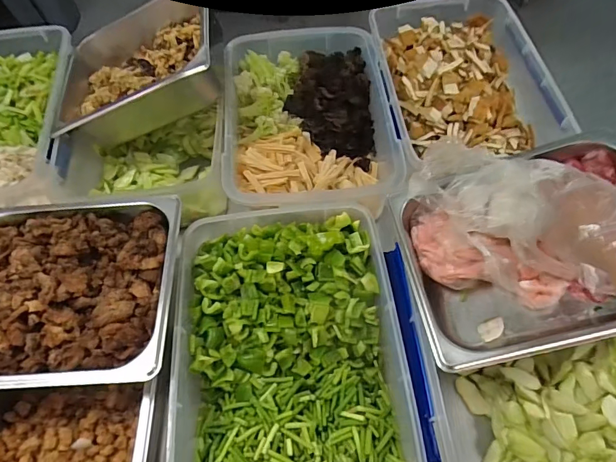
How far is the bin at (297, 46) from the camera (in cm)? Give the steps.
Endpoints: (313, 27), (313, 202)
Real size ≈ 30.7 cm
Apparent size = 202 - 27 = 175 px
Focal length ≈ 430 px
Depth = focal length · real size / apparent size = 430 · 30.7 / 175 = 75.4 cm
